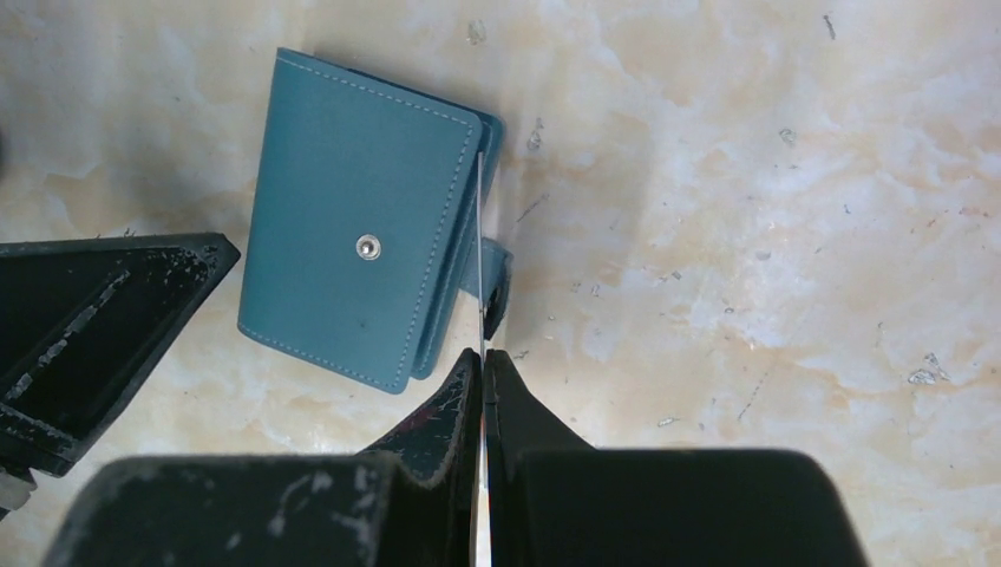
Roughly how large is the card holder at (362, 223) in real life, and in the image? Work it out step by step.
Real span ≈ 10.4 cm
Edges: (342, 374), (391, 83)
Span in pixels = sqrt((391 - 342)^2 + (374 - 83)^2) = 295 px
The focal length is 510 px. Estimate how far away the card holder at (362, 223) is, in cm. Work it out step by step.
Distance = focal length * real span / span in pixels = 510 * 10.4 / 295 = 18.0 cm
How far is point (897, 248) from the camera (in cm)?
16.2
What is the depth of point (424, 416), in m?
0.093
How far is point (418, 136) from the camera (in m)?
0.159
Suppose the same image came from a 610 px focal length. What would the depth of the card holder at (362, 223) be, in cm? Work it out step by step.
Distance = focal length * real span / span in pixels = 610 * 10.4 / 295 = 21.5 cm
